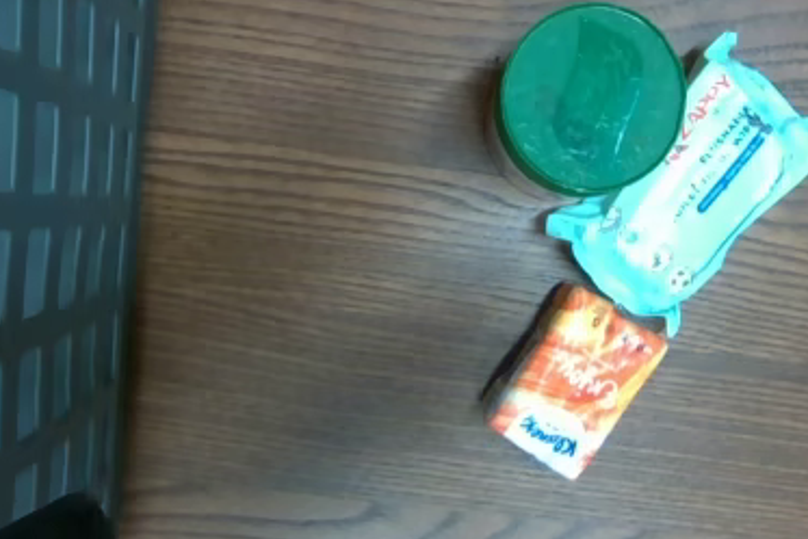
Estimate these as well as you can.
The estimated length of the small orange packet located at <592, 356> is 7 cm.
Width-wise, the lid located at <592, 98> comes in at 6 cm.
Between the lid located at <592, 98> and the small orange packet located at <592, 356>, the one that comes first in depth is the lid.
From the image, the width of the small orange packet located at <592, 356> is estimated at 5 cm.
